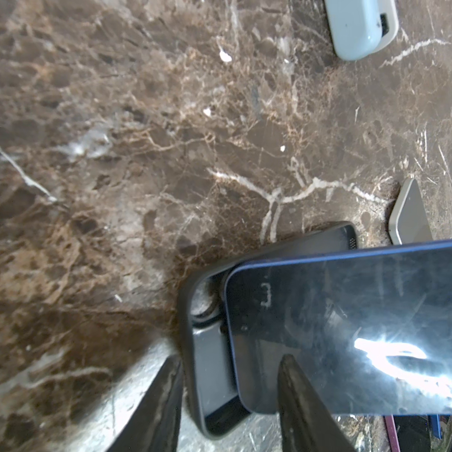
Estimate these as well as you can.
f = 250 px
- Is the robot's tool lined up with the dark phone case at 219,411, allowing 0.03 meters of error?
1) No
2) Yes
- 1) No
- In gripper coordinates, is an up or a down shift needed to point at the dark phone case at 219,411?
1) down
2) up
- 1) down
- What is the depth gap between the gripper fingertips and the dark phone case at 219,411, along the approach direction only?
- 1.1 centimeters.
